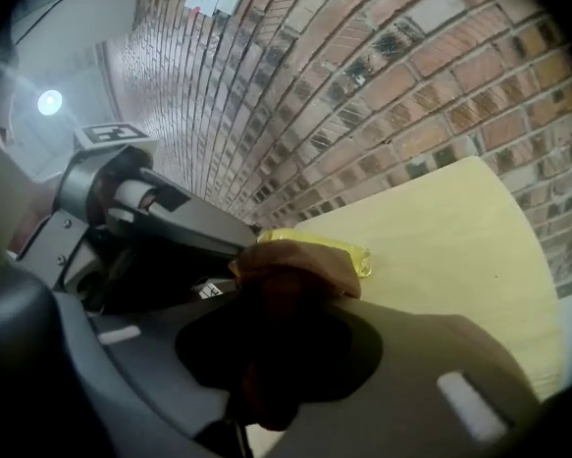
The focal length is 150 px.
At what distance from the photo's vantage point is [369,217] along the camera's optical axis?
30.0cm

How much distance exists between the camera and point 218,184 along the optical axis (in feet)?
2.77

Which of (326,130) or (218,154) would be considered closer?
(326,130)

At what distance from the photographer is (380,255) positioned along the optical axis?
8.14 inches

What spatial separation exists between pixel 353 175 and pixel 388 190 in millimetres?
95

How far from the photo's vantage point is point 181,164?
1.02 m

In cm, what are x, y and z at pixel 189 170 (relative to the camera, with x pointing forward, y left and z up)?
(97.6, 75.2, 44.8)

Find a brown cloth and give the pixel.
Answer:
(296, 270)

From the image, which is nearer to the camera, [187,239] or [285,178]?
[187,239]

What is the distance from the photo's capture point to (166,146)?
979mm

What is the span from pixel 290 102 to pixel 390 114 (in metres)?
0.24

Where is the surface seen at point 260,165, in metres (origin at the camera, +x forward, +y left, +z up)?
(0.524, 0.096, 0.241)

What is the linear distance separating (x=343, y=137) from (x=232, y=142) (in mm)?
442

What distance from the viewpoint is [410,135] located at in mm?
214

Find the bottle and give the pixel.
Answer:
[357,257]

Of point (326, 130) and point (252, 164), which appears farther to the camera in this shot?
point (252, 164)

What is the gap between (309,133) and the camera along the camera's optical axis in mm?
339

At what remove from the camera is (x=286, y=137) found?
1.263 ft

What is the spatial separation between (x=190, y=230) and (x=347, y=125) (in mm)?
362
